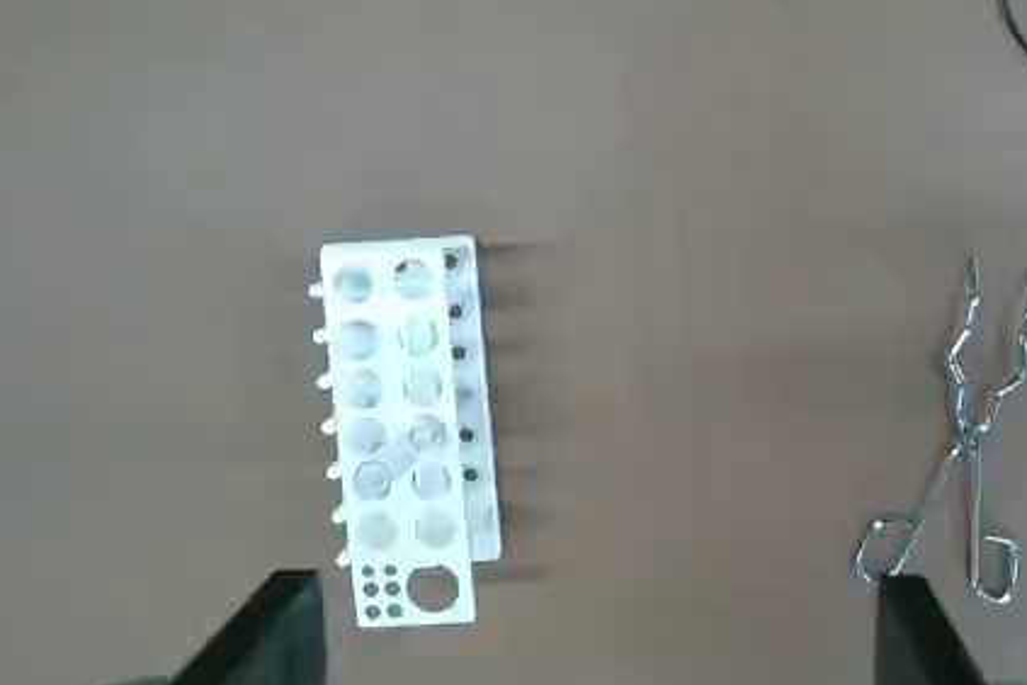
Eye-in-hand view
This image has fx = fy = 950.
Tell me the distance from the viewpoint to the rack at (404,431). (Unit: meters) approximately 0.538 m
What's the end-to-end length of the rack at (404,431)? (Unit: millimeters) approximately 224 mm
